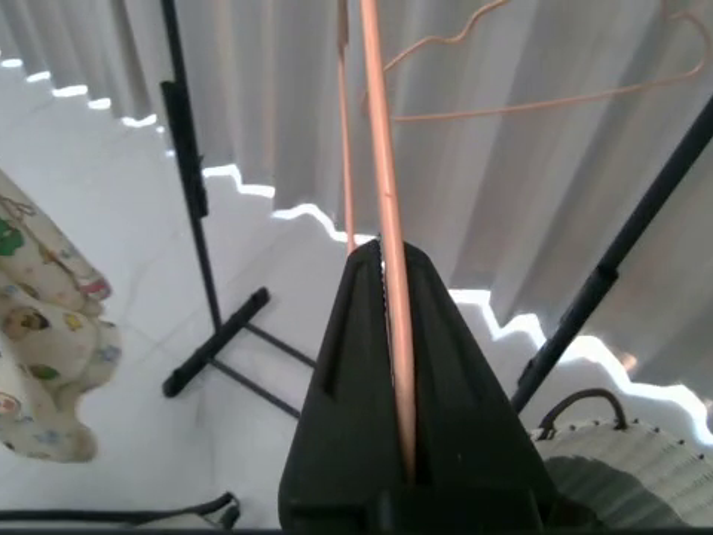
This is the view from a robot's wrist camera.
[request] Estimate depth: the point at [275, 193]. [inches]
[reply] 64.6 in
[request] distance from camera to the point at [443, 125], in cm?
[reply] 120.8 cm
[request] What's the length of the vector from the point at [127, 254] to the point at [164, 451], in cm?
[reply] 66.3 cm
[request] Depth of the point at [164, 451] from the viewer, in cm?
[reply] 109.6 cm
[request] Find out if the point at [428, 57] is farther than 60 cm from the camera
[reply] yes
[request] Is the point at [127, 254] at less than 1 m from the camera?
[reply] no
